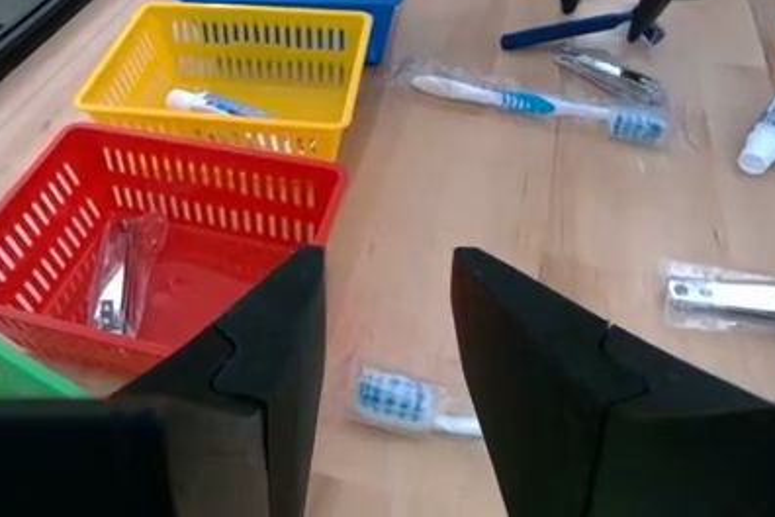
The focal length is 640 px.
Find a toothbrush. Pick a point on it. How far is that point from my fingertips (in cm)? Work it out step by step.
Where the fingertips would meet: at (392, 281), depth ≈ 11.0 cm
Toothbrush: at (635, 124), depth ≈ 38.3 cm
Ahead = object depth − fingertip depth = 38.3 − 11.0 = 27.3 cm
Right of the fingertips ≈ 17.3 cm
Down from the fingertips ≈ -4.7 cm
Straight-line distance = √(ahead² + right² + down²) = √(27.3² + 17.3² + (-4.7)²) = 32.7 cm
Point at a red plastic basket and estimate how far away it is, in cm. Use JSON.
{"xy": [243, 200], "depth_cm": 32.6}
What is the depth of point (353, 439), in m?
0.264
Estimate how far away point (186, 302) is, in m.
0.311
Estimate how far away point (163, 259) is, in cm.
33.1
